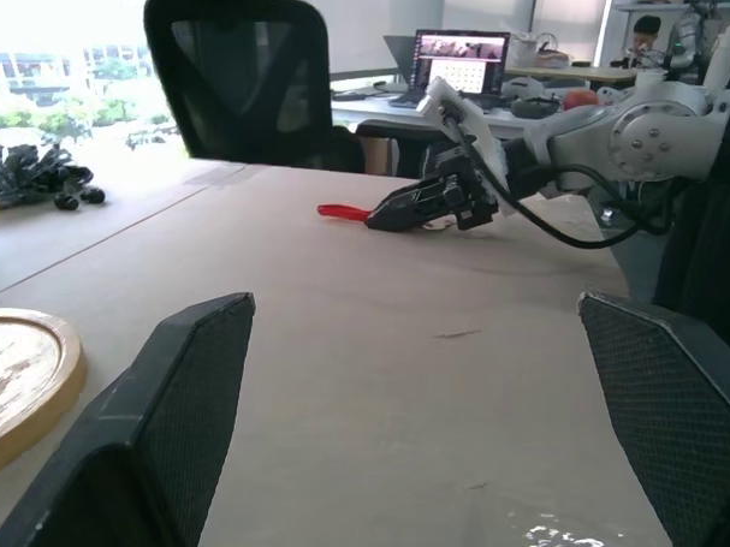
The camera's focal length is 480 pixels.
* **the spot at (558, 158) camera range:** 37 cm.
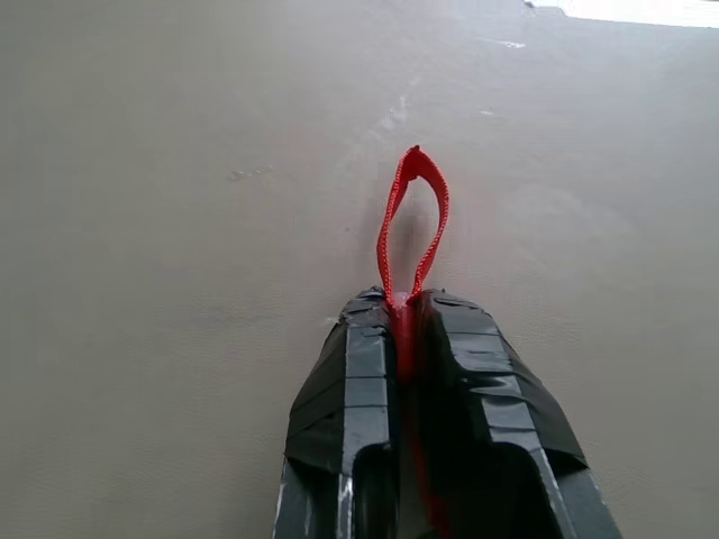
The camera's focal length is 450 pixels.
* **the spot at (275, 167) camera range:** 15 cm.
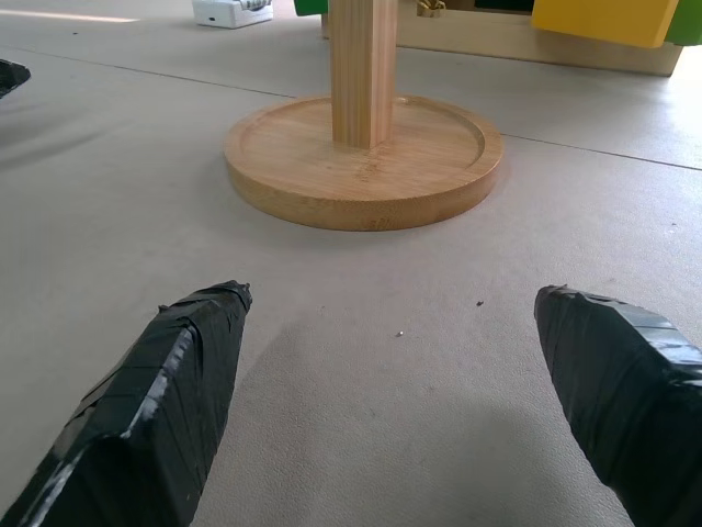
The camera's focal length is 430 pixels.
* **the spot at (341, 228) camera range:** 17 cm.
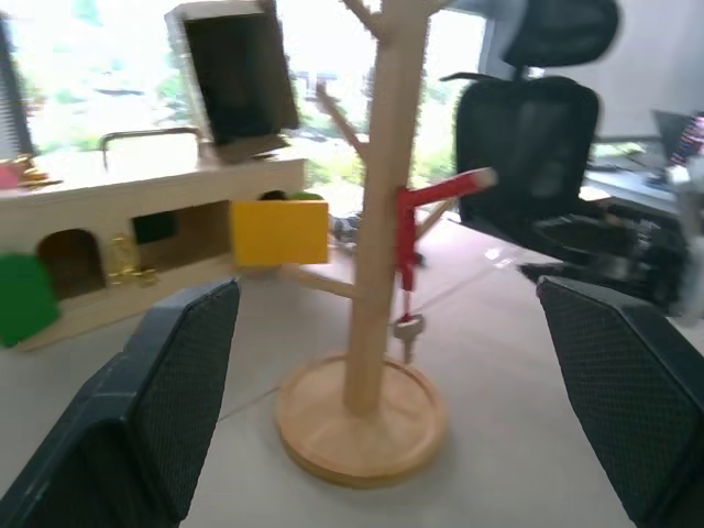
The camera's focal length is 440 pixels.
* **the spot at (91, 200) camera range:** 35 cm.
